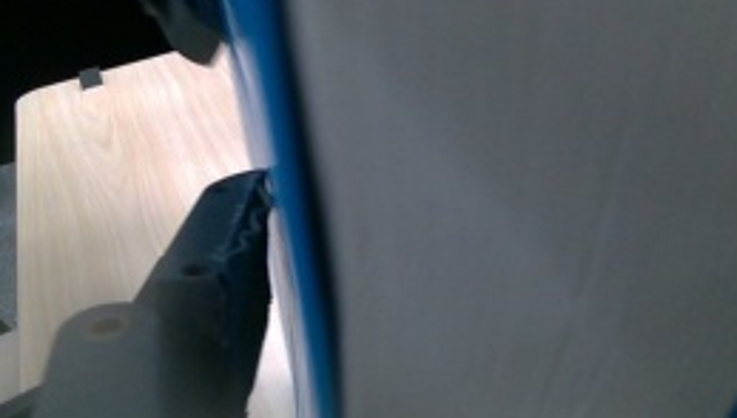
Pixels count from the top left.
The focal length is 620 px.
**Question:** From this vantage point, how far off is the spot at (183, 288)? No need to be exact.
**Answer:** By my estimate, the spot at (183, 288) is 8 cm from the camera.

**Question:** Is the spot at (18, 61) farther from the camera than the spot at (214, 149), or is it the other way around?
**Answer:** Ranking the spot at (18, 61) and the spot at (214, 149) by depth, the farther comes out as the spot at (18, 61).

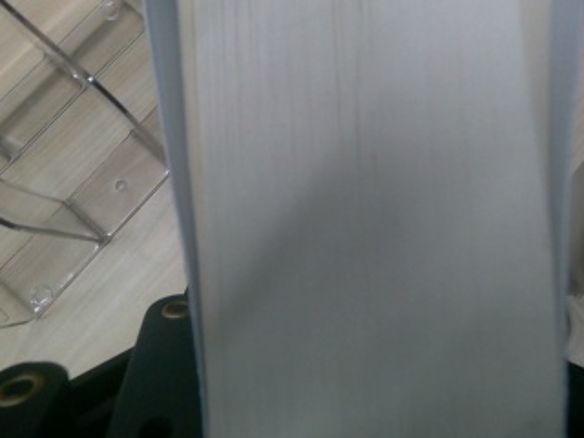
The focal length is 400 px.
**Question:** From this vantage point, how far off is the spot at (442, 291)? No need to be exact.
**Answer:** By my estimate, the spot at (442, 291) is 6 cm from the camera.

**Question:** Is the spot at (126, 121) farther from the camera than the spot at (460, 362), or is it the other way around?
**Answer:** Ranking the spot at (126, 121) and the spot at (460, 362) by depth, the farther comes out as the spot at (126, 121).

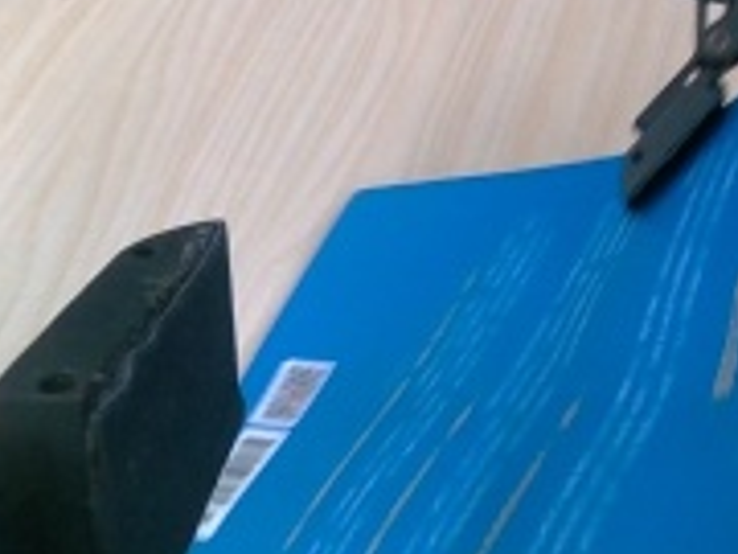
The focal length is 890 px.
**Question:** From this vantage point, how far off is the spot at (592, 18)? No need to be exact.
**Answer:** By my estimate, the spot at (592, 18) is 44 cm from the camera.

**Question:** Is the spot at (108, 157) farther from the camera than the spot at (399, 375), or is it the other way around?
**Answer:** Ranking the spot at (108, 157) and the spot at (399, 375) by depth, the farther comes out as the spot at (108, 157).

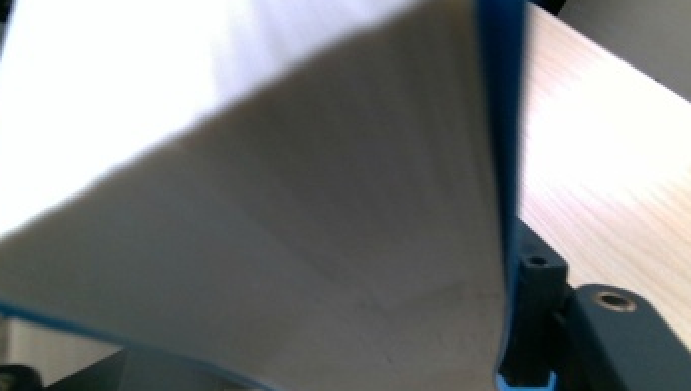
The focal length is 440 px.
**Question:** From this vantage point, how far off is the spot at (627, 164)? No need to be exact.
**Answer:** By my estimate, the spot at (627, 164) is 37 cm from the camera.

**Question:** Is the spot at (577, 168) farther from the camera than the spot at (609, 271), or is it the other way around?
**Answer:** Ranking the spot at (577, 168) and the spot at (609, 271) by depth, the farther comes out as the spot at (577, 168).

